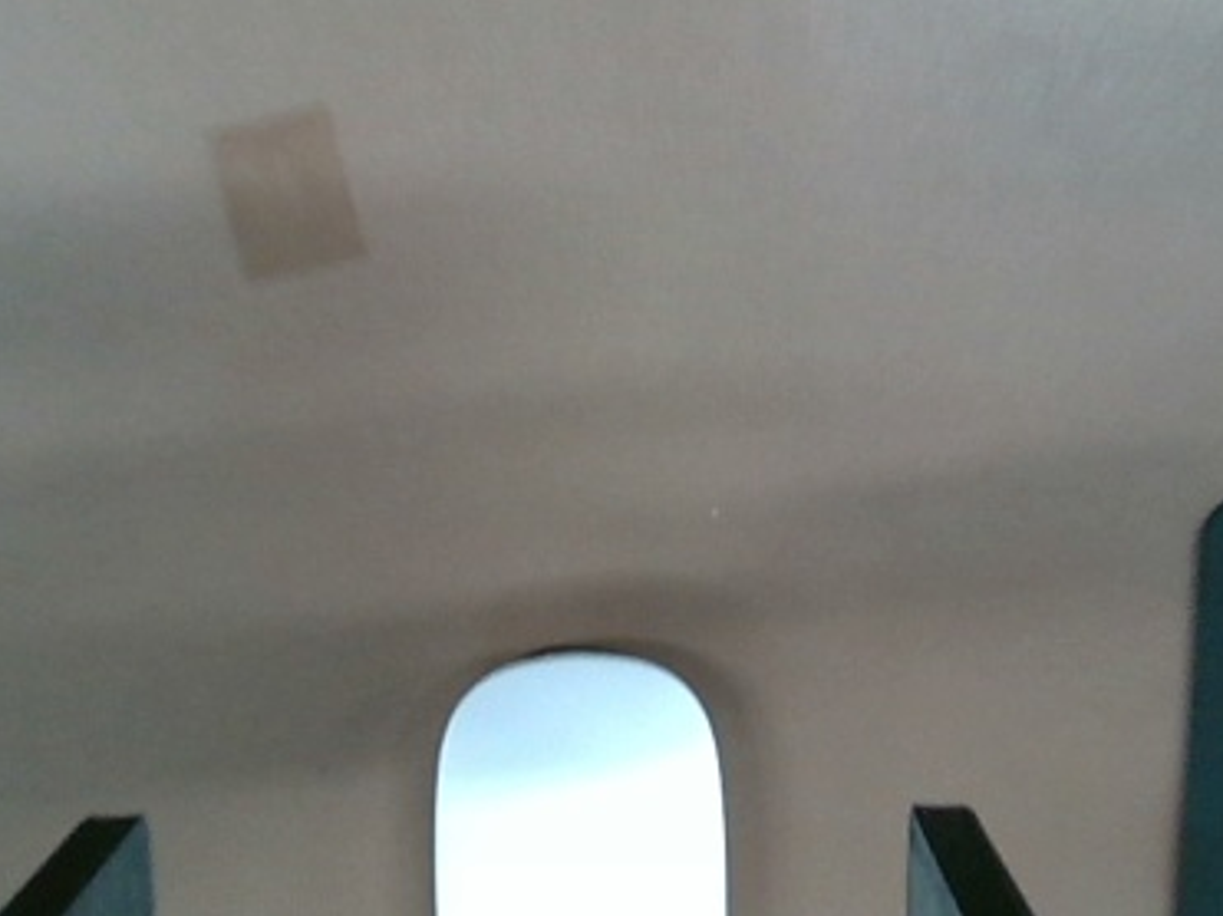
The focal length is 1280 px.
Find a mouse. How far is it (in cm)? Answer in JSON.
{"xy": [581, 769], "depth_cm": 25.9}
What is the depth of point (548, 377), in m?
0.257
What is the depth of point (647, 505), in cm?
26.3
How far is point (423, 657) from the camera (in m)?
0.267
